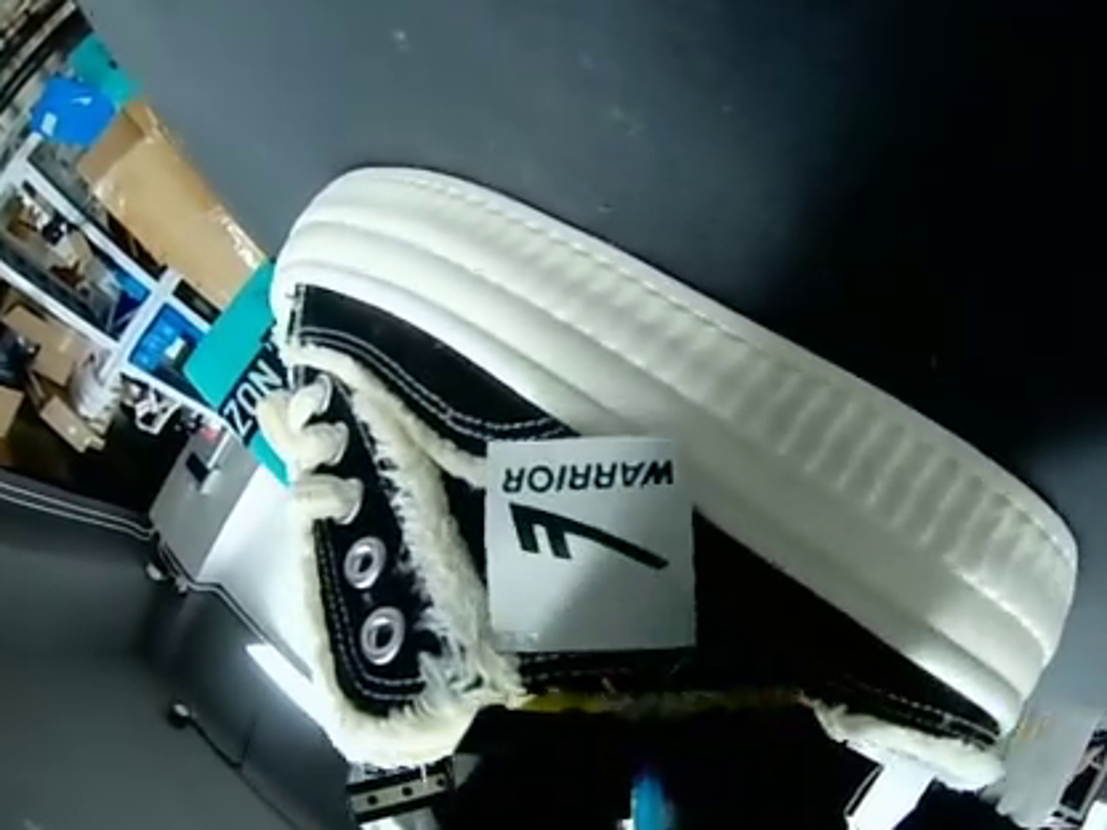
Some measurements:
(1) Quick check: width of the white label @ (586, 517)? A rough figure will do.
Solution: Probably around 4cm.
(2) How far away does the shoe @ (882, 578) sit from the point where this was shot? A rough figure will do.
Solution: Roughly 8cm.
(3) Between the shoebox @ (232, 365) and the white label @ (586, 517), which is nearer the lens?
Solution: The white label sits closer.
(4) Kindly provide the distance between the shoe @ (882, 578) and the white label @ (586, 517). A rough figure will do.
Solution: Looks like 5cm.
